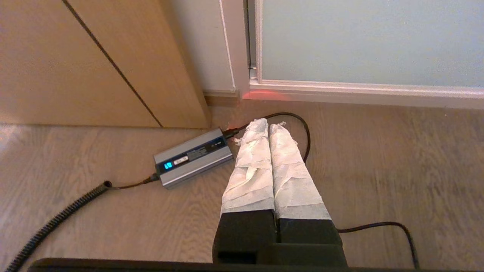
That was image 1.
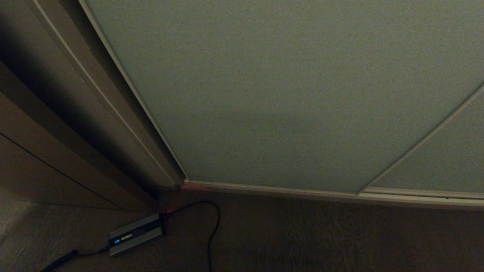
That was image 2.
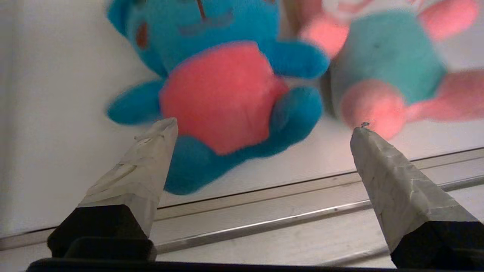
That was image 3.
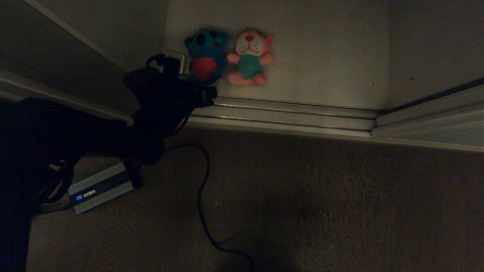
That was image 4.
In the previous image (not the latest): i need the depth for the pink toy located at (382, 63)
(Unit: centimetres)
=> I'd say 20.3 cm.
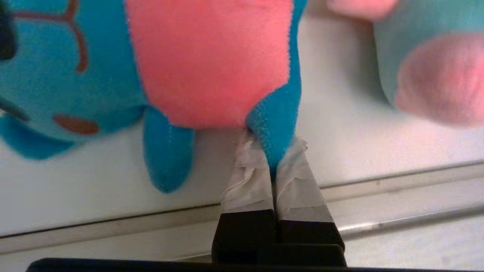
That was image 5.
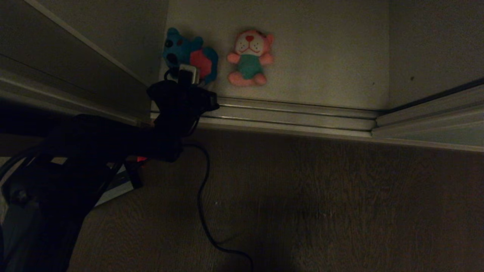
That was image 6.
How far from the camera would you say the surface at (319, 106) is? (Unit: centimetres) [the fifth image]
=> Its depth is about 18.6 cm.
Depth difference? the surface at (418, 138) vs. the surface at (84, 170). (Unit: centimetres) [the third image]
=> Estimated 4.2 cm.
